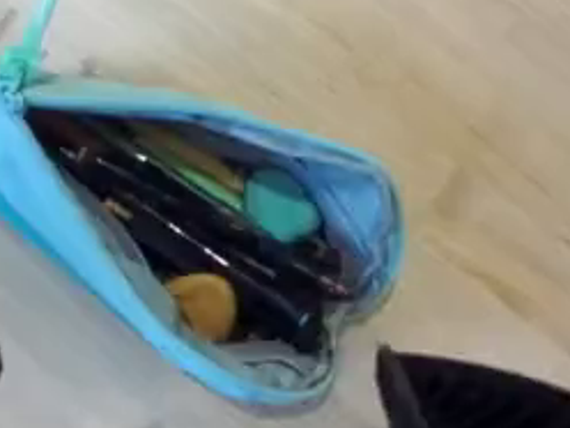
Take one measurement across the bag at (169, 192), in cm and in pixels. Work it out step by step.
Physical size: about 9.8 cm
Endpoints: (108, 306), (217, 104)
Apparent size = sqrt((217 - 108)^2 + (306 - 104)^2) = 230 px
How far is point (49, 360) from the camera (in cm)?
43.9
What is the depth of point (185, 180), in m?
0.418
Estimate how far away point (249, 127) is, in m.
0.362
